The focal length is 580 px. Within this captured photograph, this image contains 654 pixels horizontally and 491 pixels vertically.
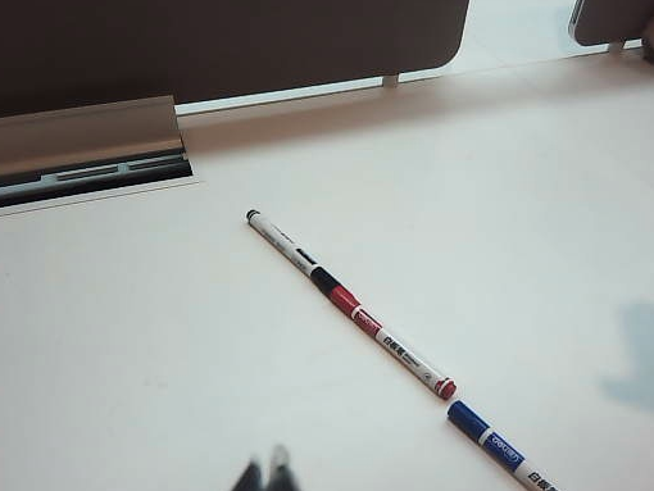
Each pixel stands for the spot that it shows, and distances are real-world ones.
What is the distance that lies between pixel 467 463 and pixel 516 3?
966mm

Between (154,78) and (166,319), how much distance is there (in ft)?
1.144

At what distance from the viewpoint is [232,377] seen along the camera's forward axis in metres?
0.489

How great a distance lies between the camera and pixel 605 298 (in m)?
0.567

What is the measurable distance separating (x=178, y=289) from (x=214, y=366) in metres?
0.101

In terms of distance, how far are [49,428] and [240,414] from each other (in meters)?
0.147

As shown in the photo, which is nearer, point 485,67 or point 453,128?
point 453,128

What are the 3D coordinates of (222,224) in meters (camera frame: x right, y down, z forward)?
(-0.114, -0.022, 0.634)

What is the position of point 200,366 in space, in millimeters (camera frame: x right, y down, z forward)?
(-108, 103, 497)

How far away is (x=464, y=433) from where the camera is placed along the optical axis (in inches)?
17.90

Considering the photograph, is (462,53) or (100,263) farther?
(462,53)

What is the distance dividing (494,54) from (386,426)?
2.340 feet

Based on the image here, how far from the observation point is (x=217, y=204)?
0.661 m

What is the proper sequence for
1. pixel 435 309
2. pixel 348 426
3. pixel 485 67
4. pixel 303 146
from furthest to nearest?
1. pixel 485 67
2. pixel 303 146
3. pixel 435 309
4. pixel 348 426

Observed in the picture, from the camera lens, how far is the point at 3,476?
0.421 m

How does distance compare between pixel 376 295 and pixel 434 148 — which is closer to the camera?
pixel 376 295

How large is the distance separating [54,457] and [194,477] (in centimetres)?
10.7

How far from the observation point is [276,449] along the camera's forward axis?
442 millimetres

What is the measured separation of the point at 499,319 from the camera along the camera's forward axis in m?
0.544

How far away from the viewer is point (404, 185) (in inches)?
27.39

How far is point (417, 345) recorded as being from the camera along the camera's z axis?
0.518 m

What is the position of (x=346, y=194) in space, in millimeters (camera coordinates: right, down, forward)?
(23, -60, 680)

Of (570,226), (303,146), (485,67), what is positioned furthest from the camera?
(485,67)
